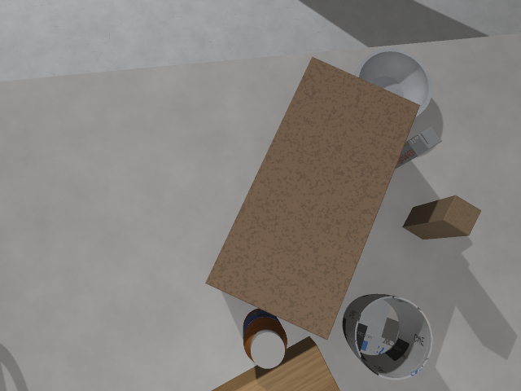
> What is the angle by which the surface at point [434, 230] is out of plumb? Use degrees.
Roughly 0°
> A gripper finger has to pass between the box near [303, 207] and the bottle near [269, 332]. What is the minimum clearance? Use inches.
Roughly 0.3 inches
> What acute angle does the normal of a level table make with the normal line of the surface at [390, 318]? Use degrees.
Roughly 0°
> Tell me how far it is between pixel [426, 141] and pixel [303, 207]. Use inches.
Roughly 6.4 inches
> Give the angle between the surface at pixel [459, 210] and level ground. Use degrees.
Roughly 0°
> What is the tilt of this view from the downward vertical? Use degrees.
Roughly 10°
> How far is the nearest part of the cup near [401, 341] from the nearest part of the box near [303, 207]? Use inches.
Roughly 1.3 inches
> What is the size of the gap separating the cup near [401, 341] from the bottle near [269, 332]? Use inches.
Roughly 2.7 inches
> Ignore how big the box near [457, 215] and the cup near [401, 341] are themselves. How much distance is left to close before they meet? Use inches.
Roughly 3.2 inches
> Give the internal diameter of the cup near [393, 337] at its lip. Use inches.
Roughly 3.0 inches
